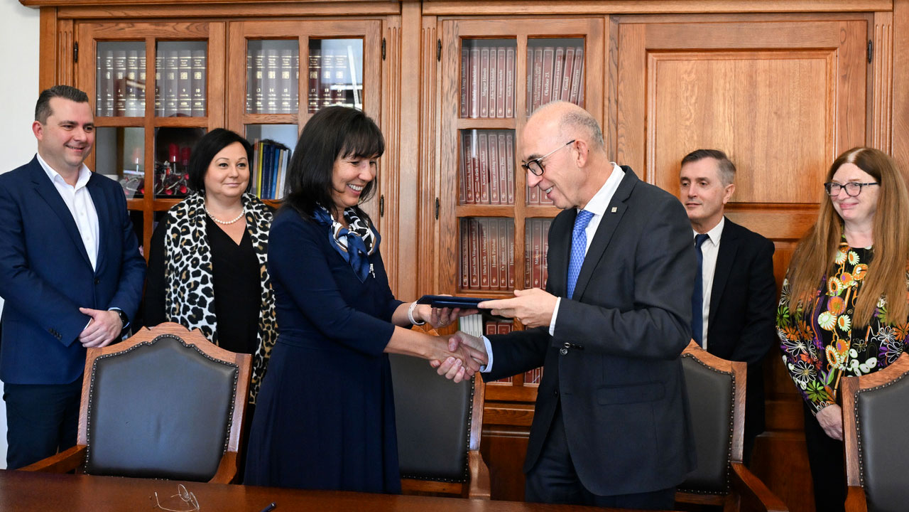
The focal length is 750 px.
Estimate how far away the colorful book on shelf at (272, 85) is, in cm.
360.4
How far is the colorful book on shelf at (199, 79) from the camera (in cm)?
363.5
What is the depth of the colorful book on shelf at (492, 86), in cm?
350.6
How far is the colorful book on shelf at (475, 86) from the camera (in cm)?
351.0
